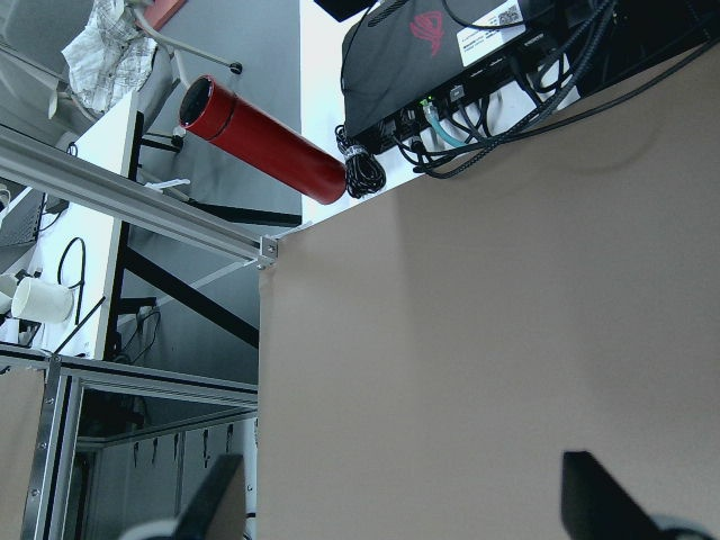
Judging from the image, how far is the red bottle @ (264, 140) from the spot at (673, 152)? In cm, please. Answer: About 40.2 cm, straight-line.
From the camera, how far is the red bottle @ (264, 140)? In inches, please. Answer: Roughly 23.3 in.
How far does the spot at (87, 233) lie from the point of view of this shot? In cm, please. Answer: Looks like 128.9 cm.
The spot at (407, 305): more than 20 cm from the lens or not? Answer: yes
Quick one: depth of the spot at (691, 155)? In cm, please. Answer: It's roughly 37.7 cm from the lens.
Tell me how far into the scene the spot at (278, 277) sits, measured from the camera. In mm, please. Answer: Depth: 684 mm.
